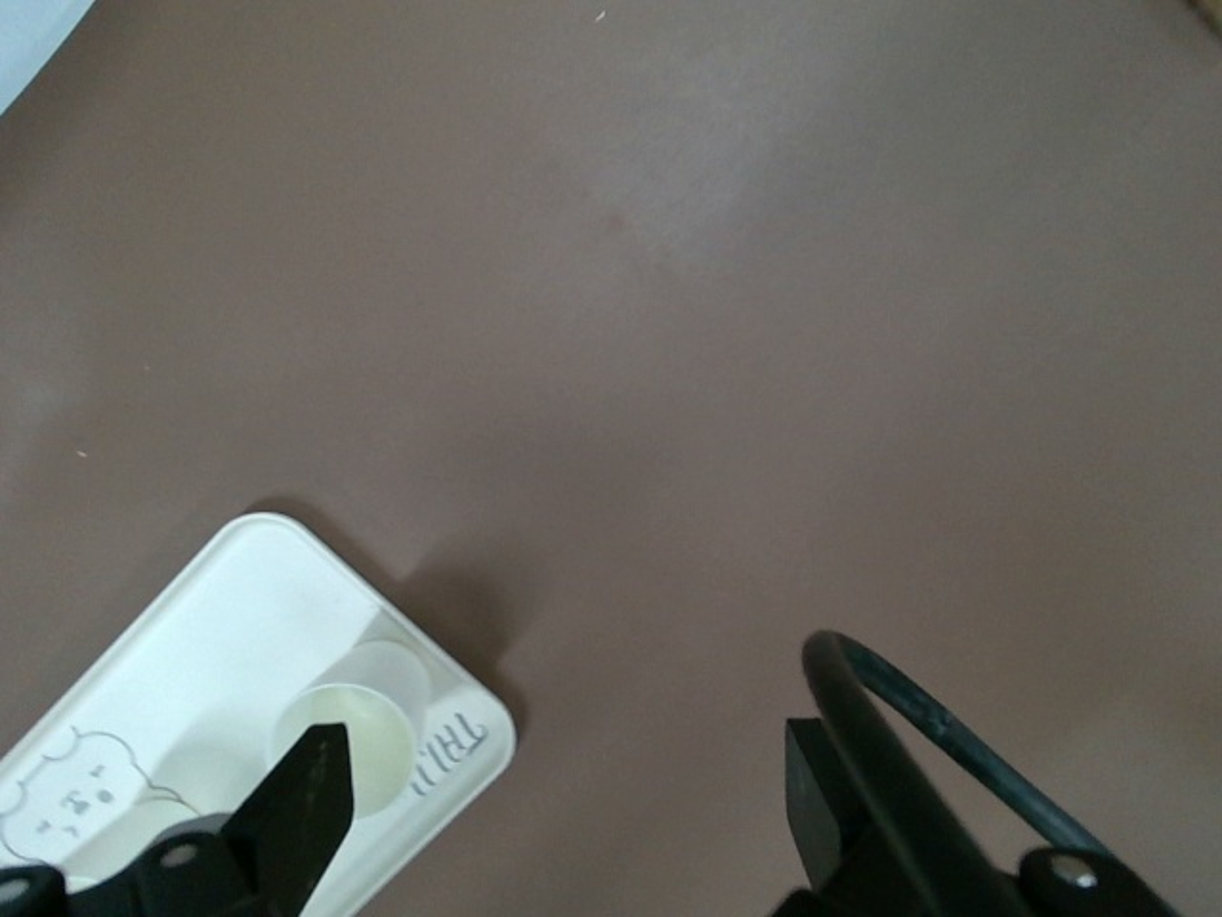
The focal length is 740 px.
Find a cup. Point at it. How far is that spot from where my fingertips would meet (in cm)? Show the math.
Where the fingertips would meet: at (566, 730), depth ~ 16.4 cm
Cup: at (375, 692), depth ~ 37.4 cm
Forward = object depth - fingertip depth = 37.4 - 16.4 = 21.0 cm
Right of the fingertips ~ -11.1 cm
Down from the fingertips ~ 5.8 cm
Total distance = sqrt(forward**2 + right**2 + down**2) = sqrt(21.0**2 + (-11.1)**2 + 5.8**2) = 24.5 cm
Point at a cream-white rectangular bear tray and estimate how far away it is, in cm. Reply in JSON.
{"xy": [155, 744], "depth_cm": 45.4}
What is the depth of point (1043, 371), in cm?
44.0
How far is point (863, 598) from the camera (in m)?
0.459
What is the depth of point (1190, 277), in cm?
43.5
